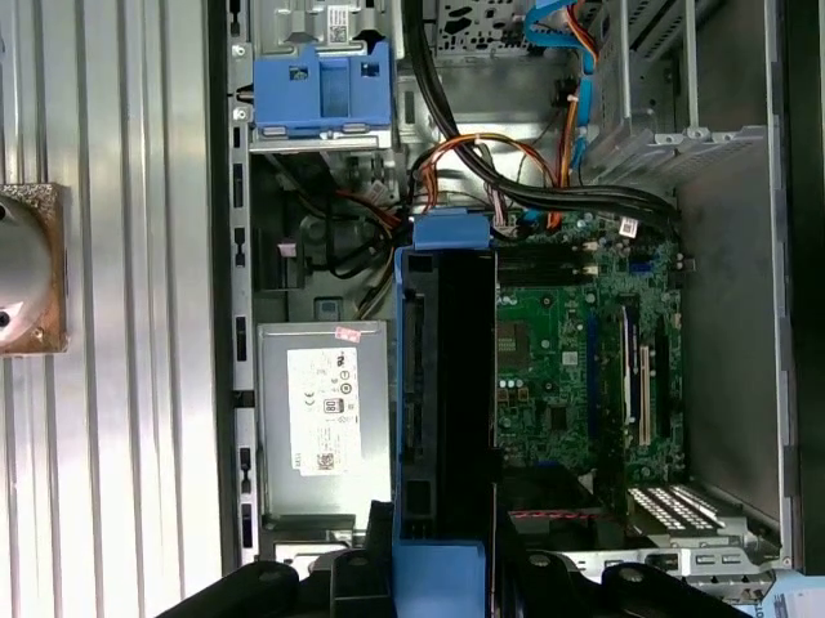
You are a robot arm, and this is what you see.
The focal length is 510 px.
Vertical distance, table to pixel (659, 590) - 370 mm
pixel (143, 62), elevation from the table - 0 mm
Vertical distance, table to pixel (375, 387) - 159 mm
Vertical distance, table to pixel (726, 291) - 83 mm
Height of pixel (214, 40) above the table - 170 mm
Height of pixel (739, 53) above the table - 119 mm
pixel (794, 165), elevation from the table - 174 mm
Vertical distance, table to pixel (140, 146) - 0 mm
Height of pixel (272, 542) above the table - 170 mm
